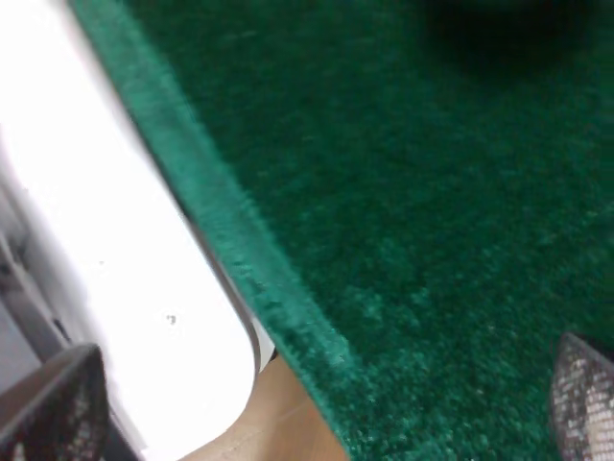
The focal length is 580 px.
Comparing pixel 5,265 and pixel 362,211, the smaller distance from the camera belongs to pixel 362,211.
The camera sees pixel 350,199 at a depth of 32.2 cm.
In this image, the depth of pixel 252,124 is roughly 32.5 cm.
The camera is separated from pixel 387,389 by 32.5 cm.
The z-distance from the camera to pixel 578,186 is 31.4 cm.
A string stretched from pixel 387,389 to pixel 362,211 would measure 9.9 cm.
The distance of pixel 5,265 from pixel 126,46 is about 19.1 cm.
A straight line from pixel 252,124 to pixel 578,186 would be 17.8 cm long.
